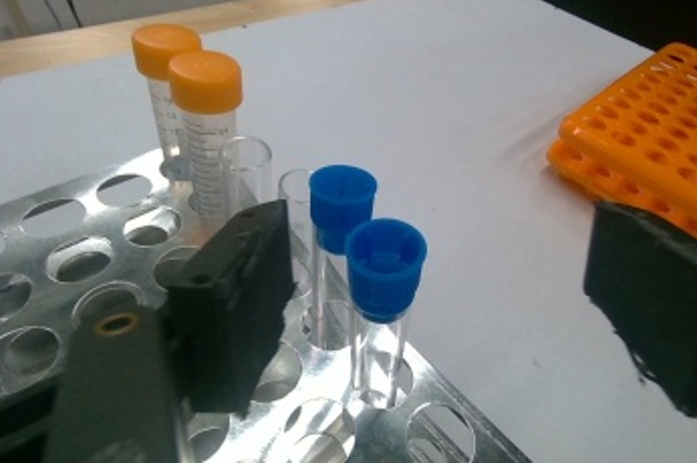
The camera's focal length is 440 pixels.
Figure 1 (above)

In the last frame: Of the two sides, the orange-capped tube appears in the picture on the left.
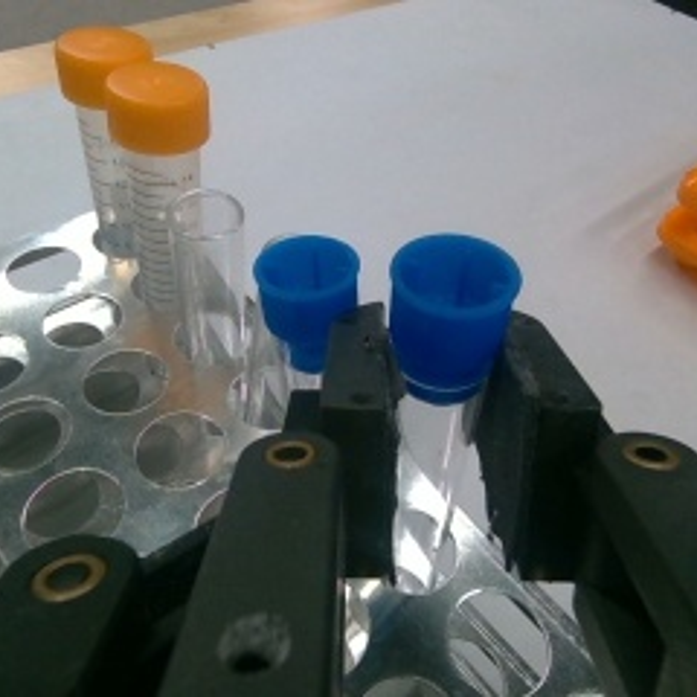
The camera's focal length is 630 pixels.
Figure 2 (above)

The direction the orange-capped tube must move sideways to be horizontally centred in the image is right.
